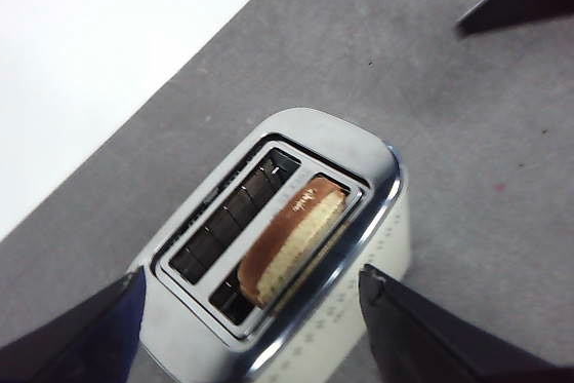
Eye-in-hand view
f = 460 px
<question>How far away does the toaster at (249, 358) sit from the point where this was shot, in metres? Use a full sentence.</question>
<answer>From the viewpoint of this photo, the toaster at (249, 358) is 0.328 metres away.</answer>
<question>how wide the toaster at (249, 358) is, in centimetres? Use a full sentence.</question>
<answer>The real width of the toaster at (249, 358) is roughly 24.7 centimetres.</answer>
